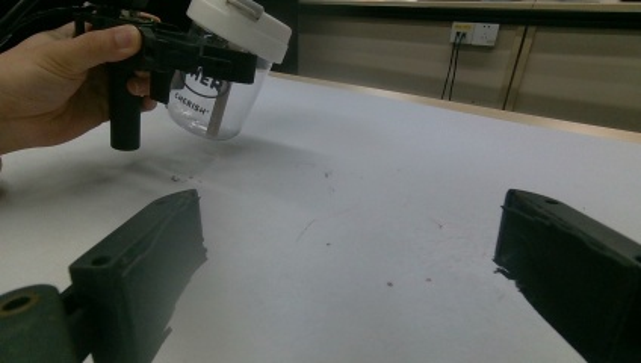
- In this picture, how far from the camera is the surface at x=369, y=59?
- 1578 millimeters
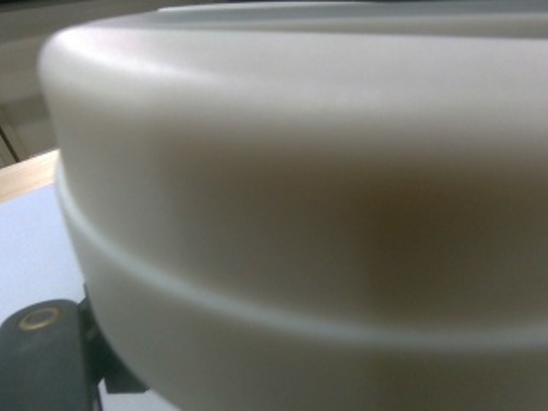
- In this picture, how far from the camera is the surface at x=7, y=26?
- 1100 millimeters
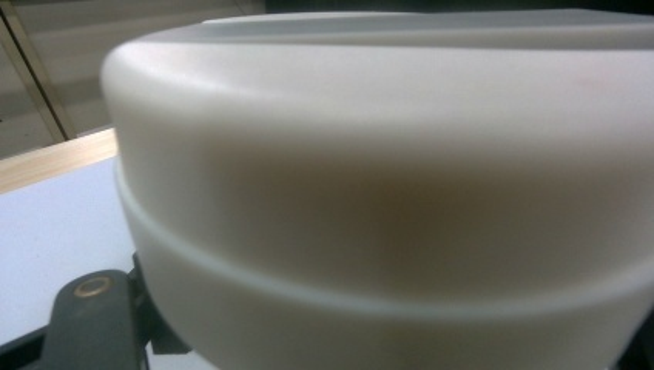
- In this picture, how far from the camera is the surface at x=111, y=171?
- 225 millimeters
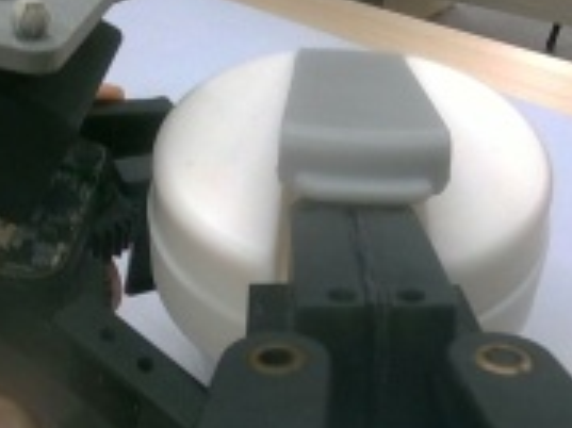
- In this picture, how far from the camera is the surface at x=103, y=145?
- 183 millimeters
